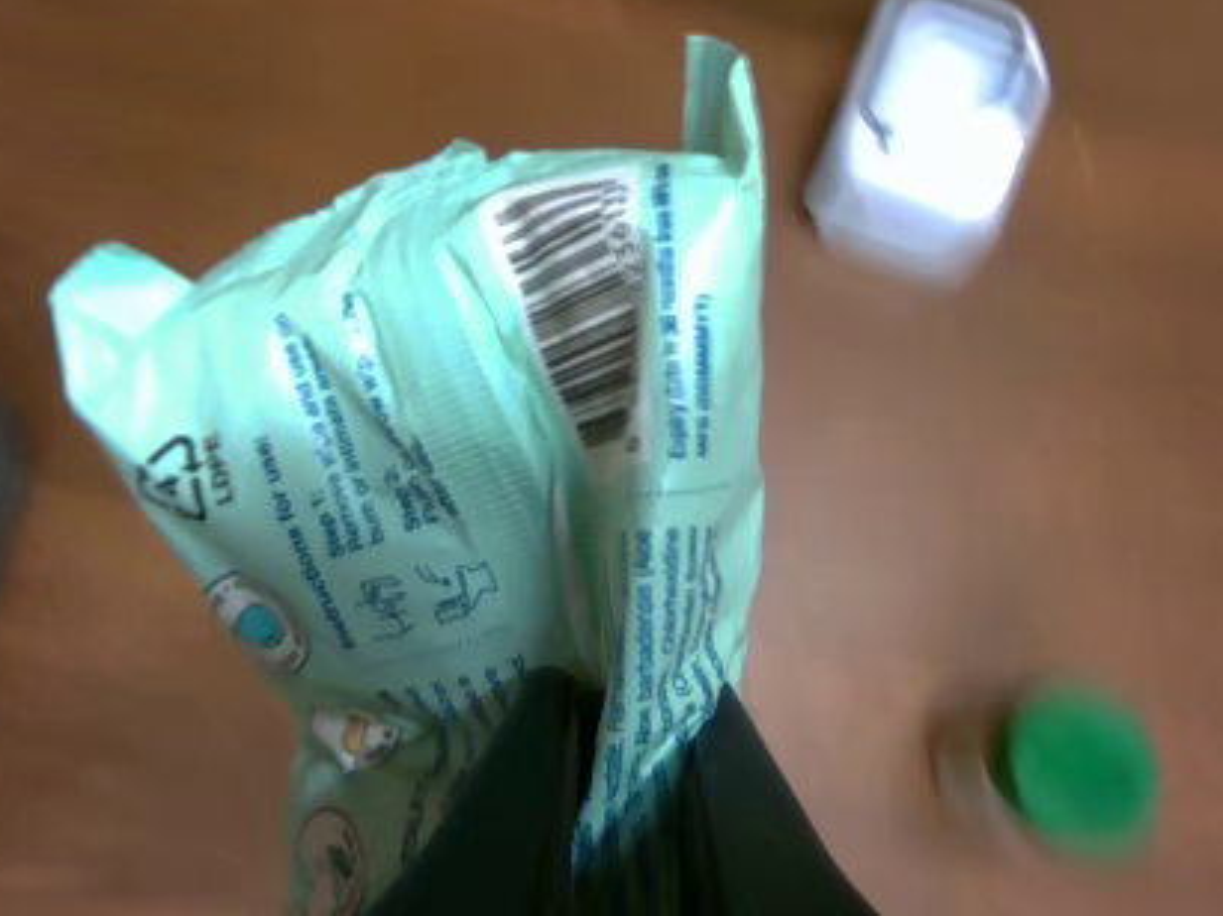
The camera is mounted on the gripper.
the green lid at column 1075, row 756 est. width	7cm.
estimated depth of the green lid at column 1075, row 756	40cm.
